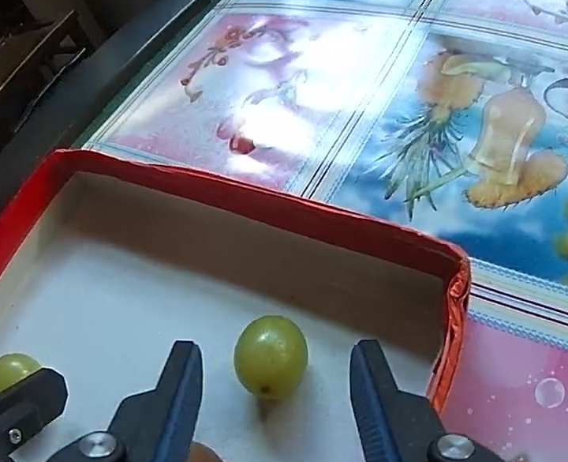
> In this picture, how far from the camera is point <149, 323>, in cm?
18.1 cm.
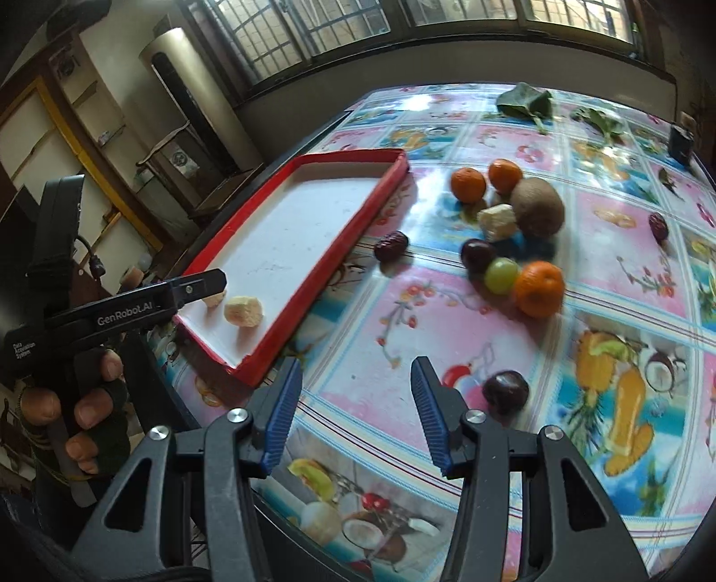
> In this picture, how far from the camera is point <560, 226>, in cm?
16.4 cm.
